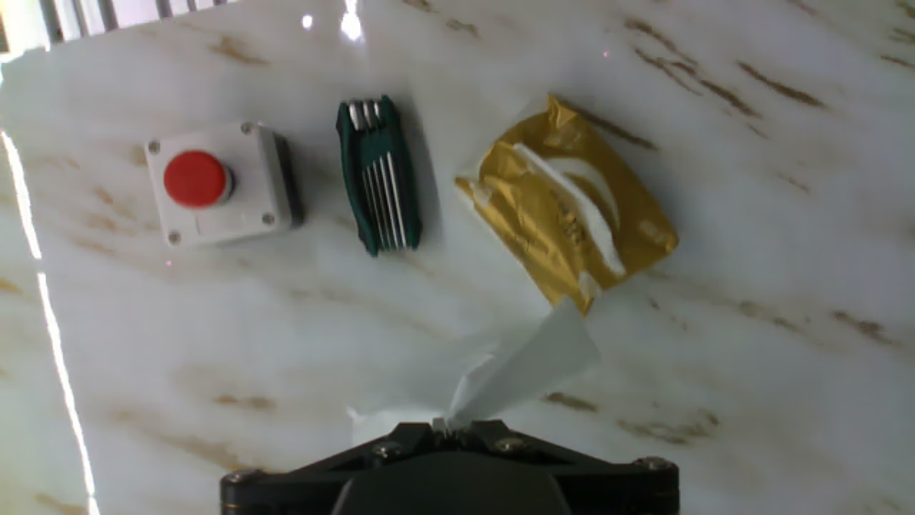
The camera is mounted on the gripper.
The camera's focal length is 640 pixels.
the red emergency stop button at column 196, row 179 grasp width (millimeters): 34
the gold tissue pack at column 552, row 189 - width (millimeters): 120
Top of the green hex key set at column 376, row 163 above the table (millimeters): 23
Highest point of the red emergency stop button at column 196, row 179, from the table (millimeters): 95
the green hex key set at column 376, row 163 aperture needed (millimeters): 48
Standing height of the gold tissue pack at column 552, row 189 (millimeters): 65
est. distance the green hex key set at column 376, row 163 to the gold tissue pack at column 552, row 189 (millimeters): 125
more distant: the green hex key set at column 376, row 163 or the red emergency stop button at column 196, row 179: green hex key set
